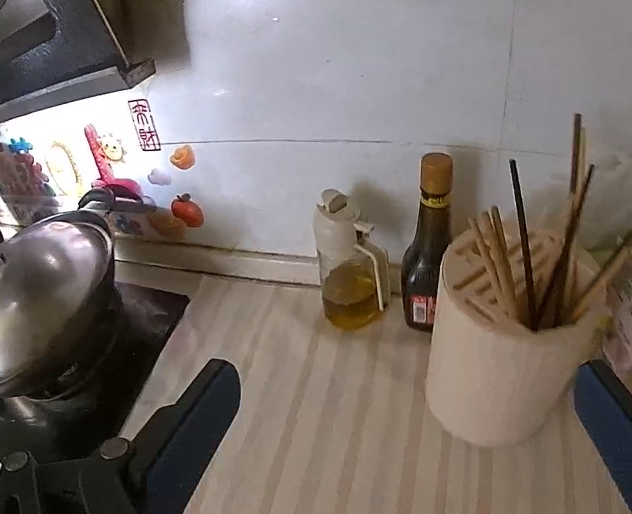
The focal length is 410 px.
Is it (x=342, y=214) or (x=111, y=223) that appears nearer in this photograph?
(x=342, y=214)

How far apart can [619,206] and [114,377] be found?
0.675 m

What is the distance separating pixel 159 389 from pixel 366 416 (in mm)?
279

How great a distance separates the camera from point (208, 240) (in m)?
0.635

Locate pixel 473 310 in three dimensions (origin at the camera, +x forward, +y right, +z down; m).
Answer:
(0.282, 0.115, 0.041)

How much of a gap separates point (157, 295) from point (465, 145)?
0.517 meters

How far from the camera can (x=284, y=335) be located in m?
0.545

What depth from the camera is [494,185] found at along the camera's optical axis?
1.393ft

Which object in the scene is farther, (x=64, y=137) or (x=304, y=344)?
(x=64, y=137)

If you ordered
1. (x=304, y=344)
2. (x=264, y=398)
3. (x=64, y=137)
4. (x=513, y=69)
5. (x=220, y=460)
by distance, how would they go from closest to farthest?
(x=513, y=69), (x=220, y=460), (x=264, y=398), (x=304, y=344), (x=64, y=137)

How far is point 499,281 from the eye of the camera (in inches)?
10.33

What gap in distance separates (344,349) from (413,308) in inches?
4.09

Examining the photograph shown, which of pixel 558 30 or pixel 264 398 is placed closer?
pixel 558 30

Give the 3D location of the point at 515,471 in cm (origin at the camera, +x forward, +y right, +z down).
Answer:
(34.9, 19.8, 23.3)

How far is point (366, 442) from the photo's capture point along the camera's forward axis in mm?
413

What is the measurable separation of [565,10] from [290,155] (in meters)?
0.346

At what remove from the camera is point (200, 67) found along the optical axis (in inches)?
17.09

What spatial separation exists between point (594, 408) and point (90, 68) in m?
0.510

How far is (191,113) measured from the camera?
0.482 meters

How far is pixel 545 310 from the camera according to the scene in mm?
284

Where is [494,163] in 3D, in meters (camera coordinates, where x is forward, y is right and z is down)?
(0.407, 0.194, -0.103)

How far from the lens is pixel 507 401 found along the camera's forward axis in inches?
12.02

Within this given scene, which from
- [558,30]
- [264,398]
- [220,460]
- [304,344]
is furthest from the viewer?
[304,344]
